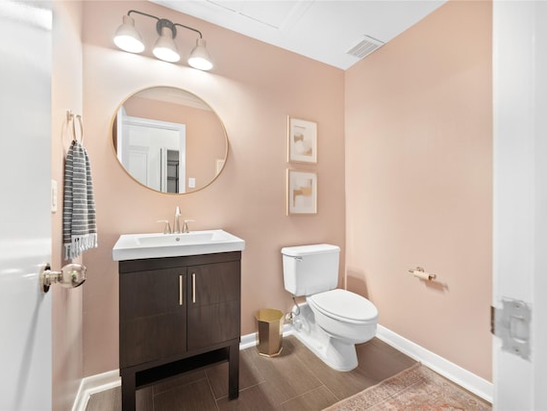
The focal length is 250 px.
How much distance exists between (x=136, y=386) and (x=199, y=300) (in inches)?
19.5

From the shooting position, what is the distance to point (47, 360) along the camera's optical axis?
2.17 feet

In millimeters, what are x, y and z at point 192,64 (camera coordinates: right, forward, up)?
(-567, 1801, 991)

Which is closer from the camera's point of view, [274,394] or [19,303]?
[19,303]

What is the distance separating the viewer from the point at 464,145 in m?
1.54

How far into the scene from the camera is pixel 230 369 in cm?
146

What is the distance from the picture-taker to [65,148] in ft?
4.02

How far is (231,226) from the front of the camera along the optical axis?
6.38 ft

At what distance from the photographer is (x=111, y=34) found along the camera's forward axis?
5.33 feet

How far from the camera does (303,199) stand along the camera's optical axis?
223cm

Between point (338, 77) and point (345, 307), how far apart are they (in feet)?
6.79

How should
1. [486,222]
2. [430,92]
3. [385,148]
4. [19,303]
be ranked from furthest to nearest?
[385,148], [430,92], [486,222], [19,303]

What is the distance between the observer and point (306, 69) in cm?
227

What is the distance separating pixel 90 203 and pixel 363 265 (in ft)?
6.74

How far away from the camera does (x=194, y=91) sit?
1841 mm

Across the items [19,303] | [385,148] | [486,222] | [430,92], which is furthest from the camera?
[385,148]

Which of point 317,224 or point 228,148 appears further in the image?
point 317,224

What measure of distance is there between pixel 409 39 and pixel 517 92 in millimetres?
1983

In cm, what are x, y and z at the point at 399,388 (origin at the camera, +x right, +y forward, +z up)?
(78, 153, -113)

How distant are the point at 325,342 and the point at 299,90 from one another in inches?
81.8

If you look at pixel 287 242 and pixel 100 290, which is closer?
pixel 100 290

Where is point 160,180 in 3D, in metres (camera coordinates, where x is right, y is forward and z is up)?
(-0.77, 1.75, 0.17)

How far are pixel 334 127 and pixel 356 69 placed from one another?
1.82 ft
